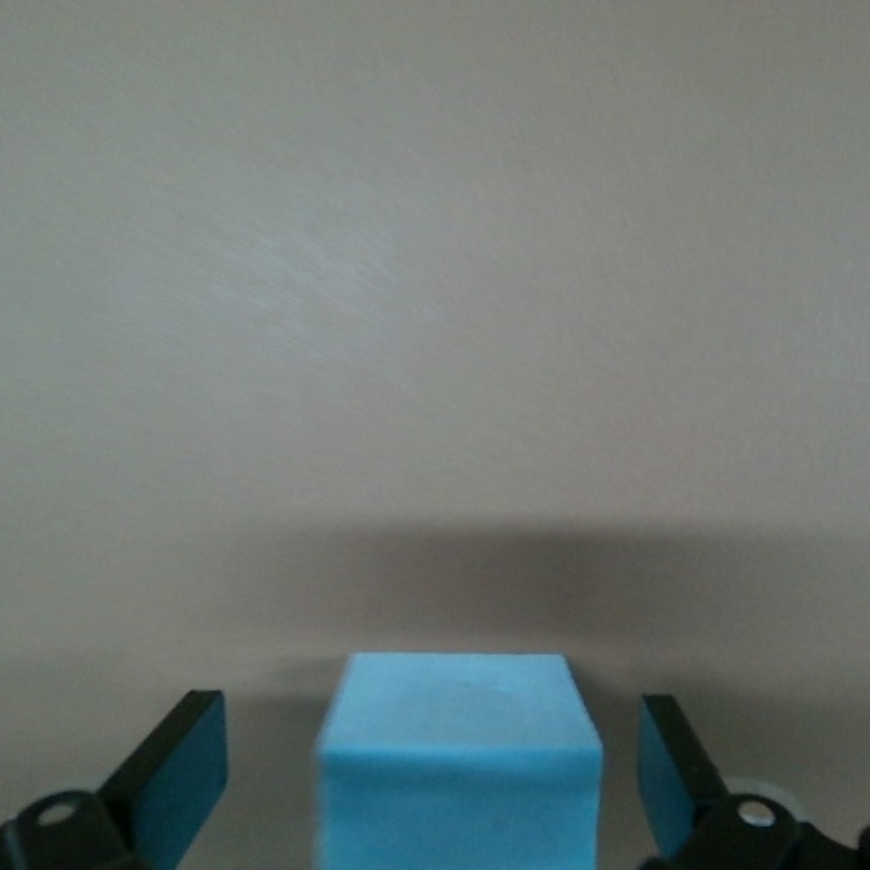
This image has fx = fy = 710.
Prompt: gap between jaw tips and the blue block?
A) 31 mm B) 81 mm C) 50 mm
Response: A

